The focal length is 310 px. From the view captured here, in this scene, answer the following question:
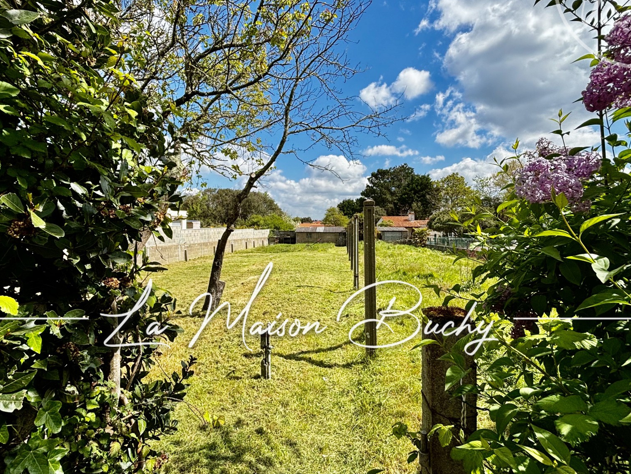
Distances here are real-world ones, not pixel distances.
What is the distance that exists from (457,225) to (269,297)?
5.74 metres

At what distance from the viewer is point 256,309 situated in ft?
20.0

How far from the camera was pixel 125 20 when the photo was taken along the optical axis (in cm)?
206

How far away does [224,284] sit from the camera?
23.9ft

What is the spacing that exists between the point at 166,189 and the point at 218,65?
2902 millimetres

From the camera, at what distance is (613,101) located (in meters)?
1.08

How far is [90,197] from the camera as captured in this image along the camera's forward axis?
1104mm

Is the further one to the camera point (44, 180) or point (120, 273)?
point (120, 273)

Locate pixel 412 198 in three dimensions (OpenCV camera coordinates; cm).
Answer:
(1483, -626, 4882)

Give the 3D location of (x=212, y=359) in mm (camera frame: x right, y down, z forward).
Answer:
(-1422, 1637, 4302)

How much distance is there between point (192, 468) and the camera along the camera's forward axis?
7.93 ft

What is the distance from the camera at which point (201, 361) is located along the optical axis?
423cm

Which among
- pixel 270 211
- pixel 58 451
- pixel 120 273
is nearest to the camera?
pixel 58 451

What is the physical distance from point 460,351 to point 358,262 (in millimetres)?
6438

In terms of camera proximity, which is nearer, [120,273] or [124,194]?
[124,194]

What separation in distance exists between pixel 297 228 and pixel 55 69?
3406 cm

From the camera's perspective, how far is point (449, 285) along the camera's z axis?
5.41 meters

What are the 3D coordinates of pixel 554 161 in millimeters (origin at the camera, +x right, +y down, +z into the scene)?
(836, -273, 1121)

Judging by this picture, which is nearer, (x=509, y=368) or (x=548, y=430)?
(x=548, y=430)

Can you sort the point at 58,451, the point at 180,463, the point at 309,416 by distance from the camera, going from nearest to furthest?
1. the point at 58,451
2. the point at 180,463
3. the point at 309,416

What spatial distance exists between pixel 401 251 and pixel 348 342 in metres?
8.33

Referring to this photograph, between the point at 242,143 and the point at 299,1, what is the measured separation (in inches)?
81.9

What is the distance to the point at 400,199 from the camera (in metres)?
50.4
